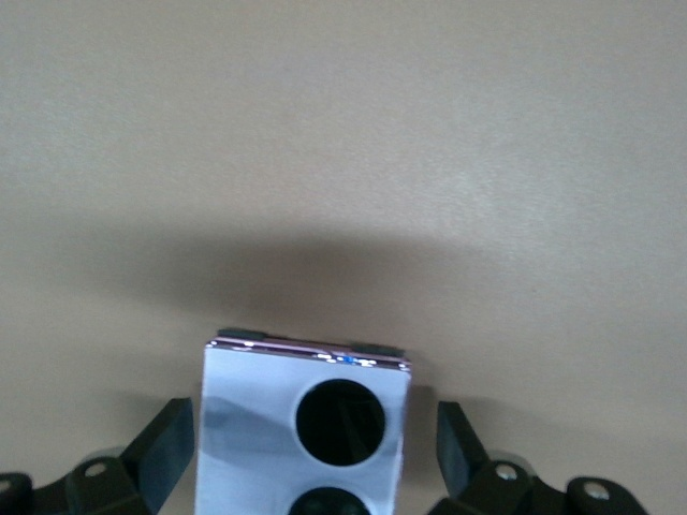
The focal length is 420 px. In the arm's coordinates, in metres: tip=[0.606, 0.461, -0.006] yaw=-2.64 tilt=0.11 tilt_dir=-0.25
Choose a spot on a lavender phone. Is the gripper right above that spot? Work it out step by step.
Lavender phone: at (304, 426)
Going straight down, the gripper lands at: (318, 410)
Offset right in the picture ≈ -0.003 m
Offset up in the picture ≈ 0.001 m
Picture right, in the arm's axes = (cos(yaw), sin(yaw)) = (cos(-2.64), sin(-2.64)) = (-0.877, -0.481)
Picture up, in the arm's axes = (-sin(yaw), cos(yaw)) = (0.481, -0.877)
Move = offset right × picture right + offset up × picture up = -0.003 × (-0.877, -0.481) + 0.001 × (0.481, -0.877) = (0.003, 0.001) m
New position = tip + move = (0.606, 0.461) + (0.003, 0.001) = (0.609, 0.462) m
Distance to move = √(0.003² + 0.001²) = 0.003 m
Lined up (within 0.02 m)? 0.003 < 0.02, so yes
